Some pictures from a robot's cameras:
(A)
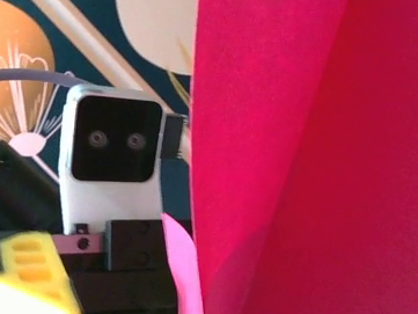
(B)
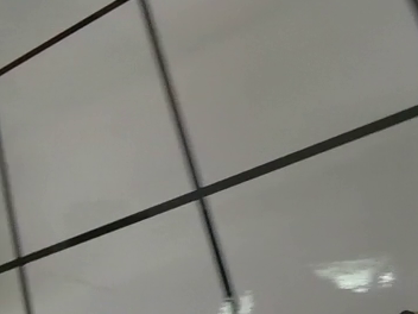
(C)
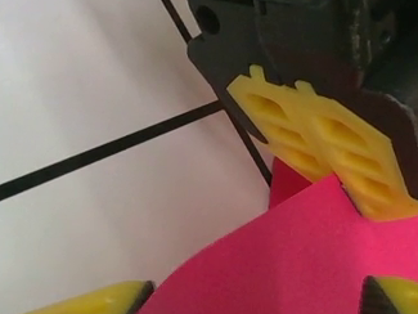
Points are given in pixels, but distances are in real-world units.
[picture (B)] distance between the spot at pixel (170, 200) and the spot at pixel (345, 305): 7.9 centimetres
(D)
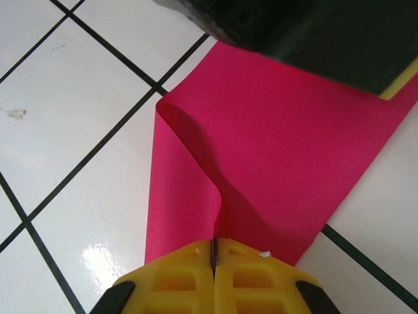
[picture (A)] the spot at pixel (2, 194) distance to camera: 25.8 centimetres
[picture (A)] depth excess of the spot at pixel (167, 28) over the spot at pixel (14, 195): 51.2 centimetres
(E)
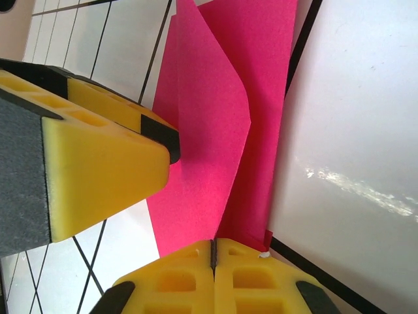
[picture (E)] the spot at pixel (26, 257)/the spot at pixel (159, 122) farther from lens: the spot at pixel (26, 257)
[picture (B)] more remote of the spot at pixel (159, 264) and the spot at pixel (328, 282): the spot at pixel (159, 264)
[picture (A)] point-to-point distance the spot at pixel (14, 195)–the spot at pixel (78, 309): 15.1 centimetres
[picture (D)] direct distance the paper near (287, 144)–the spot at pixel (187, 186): 4.7 centimetres
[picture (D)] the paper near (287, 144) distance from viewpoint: 11.0 centimetres
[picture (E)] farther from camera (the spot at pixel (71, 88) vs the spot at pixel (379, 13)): the spot at pixel (71, 88)
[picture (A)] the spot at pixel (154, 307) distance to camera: 21.6 centimetres
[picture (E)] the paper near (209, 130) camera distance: 11.0 centimetres
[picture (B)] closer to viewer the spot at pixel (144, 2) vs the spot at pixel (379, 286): the spot at pixel (379, 286)
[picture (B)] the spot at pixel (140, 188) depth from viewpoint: 20.2 centimetres
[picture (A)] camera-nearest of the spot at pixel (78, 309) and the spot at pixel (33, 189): the spot at pixel (78, 309)
